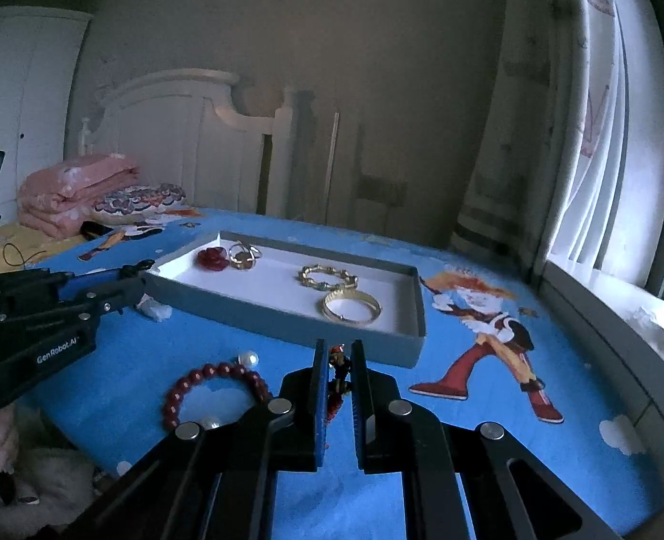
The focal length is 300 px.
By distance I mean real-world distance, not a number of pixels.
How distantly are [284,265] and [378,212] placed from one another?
73.8 centimetres

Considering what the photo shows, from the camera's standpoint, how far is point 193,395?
17.9cm

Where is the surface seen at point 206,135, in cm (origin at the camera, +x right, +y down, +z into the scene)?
(-53.5, -57.4, 108.9)

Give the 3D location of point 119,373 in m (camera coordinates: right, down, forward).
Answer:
(-0.167, 0.080, 0.177)

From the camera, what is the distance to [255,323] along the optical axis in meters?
0.25

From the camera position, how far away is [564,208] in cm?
40.5

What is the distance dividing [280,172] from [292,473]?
1061 mm

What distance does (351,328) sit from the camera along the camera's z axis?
0.23m

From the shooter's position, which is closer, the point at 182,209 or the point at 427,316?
the point at 427,316

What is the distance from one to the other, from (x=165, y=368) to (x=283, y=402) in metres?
0.17

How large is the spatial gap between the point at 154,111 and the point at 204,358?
1.43 metres

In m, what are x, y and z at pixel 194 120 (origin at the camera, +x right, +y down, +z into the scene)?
(-0.604, -0.655, 1.076)

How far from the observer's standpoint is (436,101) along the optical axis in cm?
88.8

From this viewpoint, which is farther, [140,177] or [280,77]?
[140,177]

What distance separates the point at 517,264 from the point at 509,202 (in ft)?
0.57

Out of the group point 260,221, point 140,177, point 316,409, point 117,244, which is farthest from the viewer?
point 140,177

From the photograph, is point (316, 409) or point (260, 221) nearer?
point (316, 409)

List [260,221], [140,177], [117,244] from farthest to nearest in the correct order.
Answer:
1. [140,177]
2. [260,221]
3. [117,244]

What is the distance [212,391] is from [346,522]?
12.8cm

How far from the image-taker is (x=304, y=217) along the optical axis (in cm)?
113.1

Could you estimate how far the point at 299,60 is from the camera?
3.079 ft

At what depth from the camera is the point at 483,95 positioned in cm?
82.9

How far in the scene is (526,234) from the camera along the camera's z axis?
56.7cm
